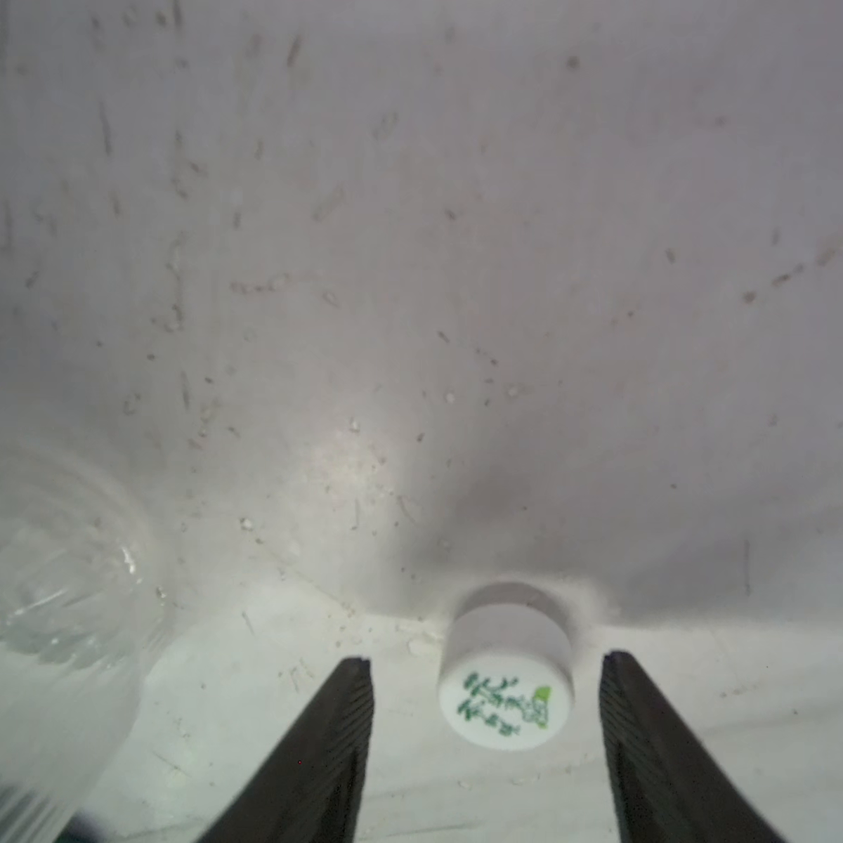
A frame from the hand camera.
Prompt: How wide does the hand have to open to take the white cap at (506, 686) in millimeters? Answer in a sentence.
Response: I'd estimate 27 millimetres.

